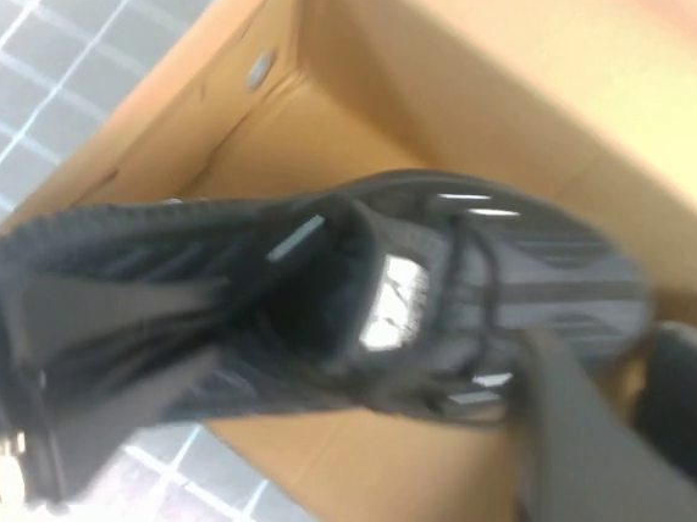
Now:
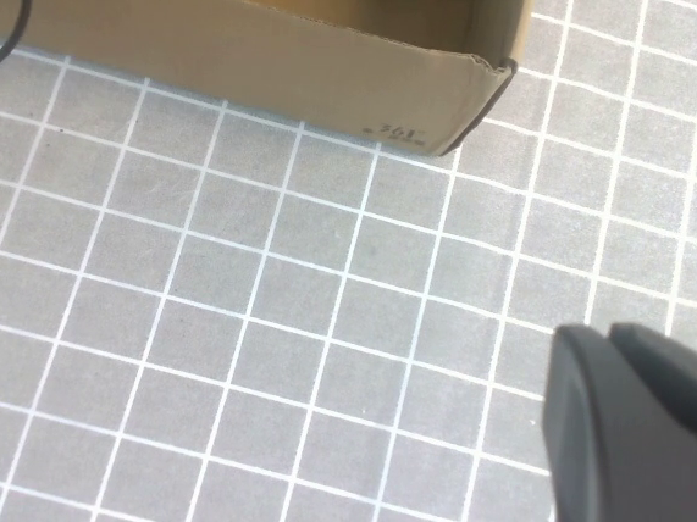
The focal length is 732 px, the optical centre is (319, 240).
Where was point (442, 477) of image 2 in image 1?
out of view
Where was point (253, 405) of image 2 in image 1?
out of view
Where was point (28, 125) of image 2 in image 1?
[159, 468]
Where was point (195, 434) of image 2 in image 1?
out of view
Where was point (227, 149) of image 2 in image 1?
out of view
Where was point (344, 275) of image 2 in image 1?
out of view
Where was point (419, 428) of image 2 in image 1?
out of view
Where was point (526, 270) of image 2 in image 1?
out of view
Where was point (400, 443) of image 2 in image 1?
out of view
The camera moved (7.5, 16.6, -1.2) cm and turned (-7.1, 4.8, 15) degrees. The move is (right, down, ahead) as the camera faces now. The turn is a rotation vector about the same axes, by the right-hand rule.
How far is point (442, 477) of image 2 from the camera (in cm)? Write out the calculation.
Same point in image 1: out of view, so can't triangulate
Depth by eye ≈ 40.5 cm
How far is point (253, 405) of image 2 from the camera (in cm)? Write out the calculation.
Same point in image 1: out of view, so can't triangulate
Depth by eye ≈ 40.5 cm
